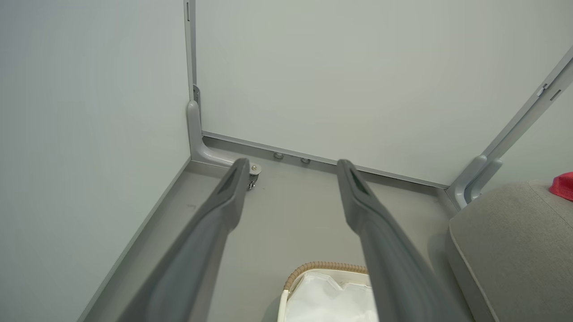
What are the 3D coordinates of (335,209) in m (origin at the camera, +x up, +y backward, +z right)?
(-0.185, -0.707, 0.159)

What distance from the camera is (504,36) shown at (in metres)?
0.51

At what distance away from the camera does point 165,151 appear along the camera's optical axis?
48.4cm

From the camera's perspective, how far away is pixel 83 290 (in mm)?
312

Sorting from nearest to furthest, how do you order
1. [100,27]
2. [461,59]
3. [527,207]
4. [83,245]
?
[100,27]
[83,245]
[527,207]
[461,59]

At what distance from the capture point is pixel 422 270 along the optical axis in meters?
0.06

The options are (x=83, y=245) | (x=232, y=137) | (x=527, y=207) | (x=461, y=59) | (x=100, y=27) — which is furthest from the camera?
(x=232, y=137)

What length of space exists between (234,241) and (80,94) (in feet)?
1.44

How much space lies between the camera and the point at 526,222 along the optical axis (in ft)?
1.35

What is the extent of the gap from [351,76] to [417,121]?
0.857ft

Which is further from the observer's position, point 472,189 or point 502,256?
point 472,189

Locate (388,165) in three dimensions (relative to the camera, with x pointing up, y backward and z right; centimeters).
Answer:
(-4.6, -77.3, 36.5)

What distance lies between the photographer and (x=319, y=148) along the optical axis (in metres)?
0.75

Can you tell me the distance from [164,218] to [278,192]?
0.33m

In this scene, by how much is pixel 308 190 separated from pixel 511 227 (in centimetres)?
51.0

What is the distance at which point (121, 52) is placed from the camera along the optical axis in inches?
11.62

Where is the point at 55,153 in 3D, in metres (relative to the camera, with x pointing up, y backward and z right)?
(-0.001, -0.232, -0.260)

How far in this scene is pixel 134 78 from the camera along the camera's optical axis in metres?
0.33

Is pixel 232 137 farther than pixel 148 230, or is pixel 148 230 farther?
pixel 232 137

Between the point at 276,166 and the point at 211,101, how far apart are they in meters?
0.32

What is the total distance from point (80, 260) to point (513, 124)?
1096 mm

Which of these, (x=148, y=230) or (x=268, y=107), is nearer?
(x=148, y=230)

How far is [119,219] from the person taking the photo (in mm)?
371
